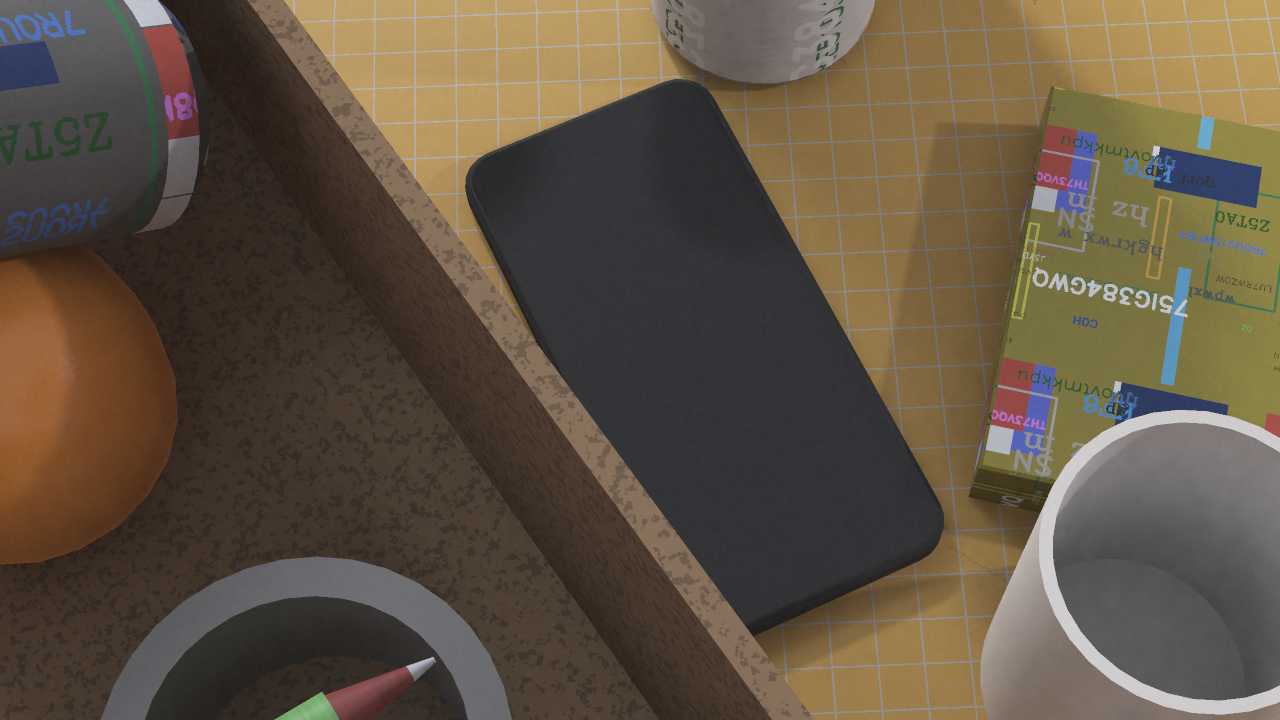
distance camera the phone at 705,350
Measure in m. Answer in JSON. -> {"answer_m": 0.588}
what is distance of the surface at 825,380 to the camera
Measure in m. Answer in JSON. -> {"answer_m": 0.584}
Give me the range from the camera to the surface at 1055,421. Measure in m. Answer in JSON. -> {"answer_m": 0.563}
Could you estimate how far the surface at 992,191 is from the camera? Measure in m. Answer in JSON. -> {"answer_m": 0.616}
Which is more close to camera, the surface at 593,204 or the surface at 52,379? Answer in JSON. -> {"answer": "surface at 52,379"}
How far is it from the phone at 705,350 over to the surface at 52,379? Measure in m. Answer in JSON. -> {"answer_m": 0.173}
